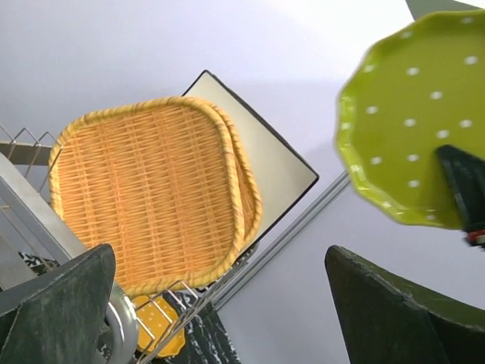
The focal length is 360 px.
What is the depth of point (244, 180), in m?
0.433
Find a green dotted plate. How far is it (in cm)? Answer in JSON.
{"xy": [440, 83], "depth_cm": 33.5}
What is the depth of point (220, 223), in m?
0.365
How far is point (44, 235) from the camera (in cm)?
22.3
